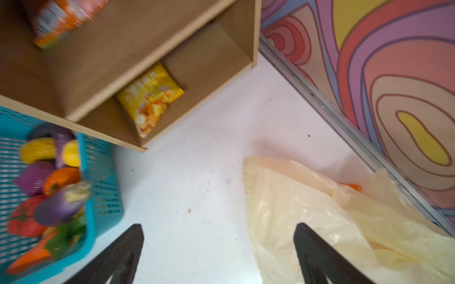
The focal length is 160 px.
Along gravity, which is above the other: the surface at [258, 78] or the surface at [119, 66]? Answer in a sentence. The one that's higher is the surface at [119, 66].
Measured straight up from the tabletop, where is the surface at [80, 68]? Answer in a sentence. The surface at [80, 68] is 0.175 m above the tabletop.
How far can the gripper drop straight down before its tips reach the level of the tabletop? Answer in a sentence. The tool tip's height over the tabletop is 0.222 m.
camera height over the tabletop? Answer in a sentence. The camera is 0.324 m above the tabletop.
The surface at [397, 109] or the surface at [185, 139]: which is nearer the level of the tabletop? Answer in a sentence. The one that's lower is the surface at [185, 139].
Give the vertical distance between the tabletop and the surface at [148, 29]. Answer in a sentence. Relative to the tabletop, the height of the surface at [148, 29] is 0.171 m.
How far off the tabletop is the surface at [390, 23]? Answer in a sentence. The surface at [390, 23] is 0.131 m above the tabletop.
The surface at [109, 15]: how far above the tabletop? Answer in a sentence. Relative to the tabletop, the height of the surface at [109, 15] is 0.173 m.
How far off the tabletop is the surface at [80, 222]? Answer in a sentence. The surface at [80, 222] is 0.072 m above the tabletop.
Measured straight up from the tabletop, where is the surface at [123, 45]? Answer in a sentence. Measured up from the tabletop, the surface at [123, 45] is at 0.172 m.
